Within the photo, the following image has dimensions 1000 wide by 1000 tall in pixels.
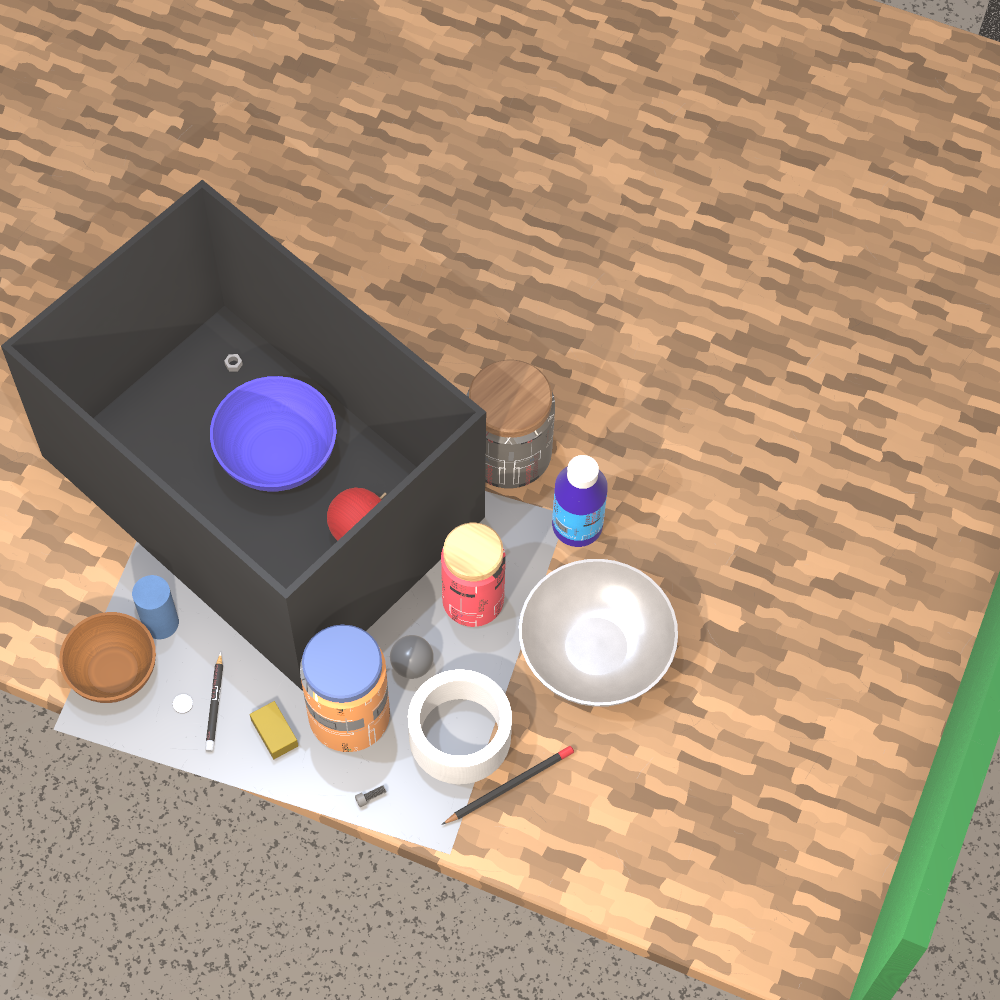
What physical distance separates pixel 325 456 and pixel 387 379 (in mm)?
116

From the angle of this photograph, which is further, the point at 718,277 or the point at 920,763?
the point at 718,277

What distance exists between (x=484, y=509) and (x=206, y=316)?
0.375 m

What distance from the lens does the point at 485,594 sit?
2.069 metres

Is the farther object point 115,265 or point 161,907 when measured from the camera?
point 161,907

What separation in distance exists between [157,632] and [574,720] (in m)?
0.417

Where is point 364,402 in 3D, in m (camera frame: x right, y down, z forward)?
(-0.138, -0.099, 2.195)

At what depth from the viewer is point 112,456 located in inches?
79.00

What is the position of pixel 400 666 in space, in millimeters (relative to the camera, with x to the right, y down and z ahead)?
(-96, 161, 2083)

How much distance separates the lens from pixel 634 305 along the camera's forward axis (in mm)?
2311

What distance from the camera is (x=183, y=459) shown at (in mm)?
2216

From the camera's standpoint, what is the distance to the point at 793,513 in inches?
86.64

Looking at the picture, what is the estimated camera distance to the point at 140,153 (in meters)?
2.392

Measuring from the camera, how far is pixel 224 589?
2049 millimetres

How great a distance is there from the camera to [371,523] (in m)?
1.953

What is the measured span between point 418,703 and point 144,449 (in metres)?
0.415

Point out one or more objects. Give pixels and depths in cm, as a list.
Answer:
- block (274, 730): 206.7 cm
- ball (411, 656): 207.9 cm

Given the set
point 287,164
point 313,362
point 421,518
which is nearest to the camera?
point 421,518
